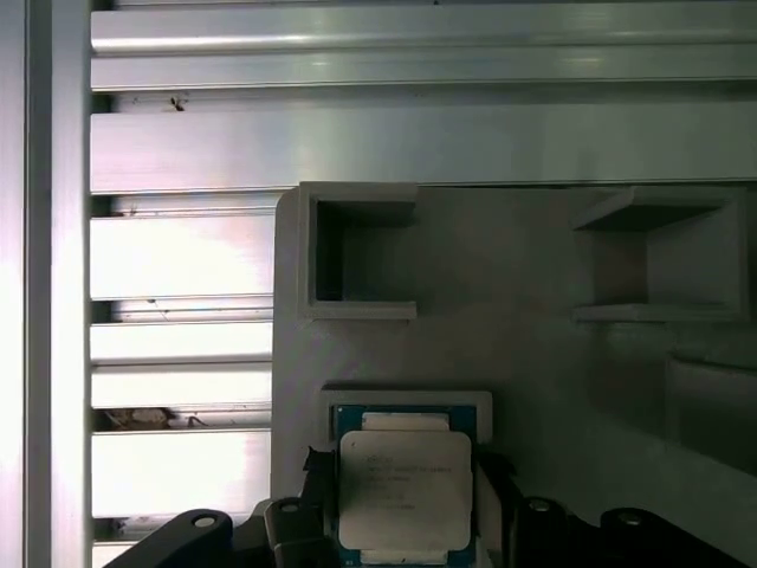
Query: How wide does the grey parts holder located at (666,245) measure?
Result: 47 mm
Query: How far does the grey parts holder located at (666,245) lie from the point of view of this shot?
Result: 157 mm
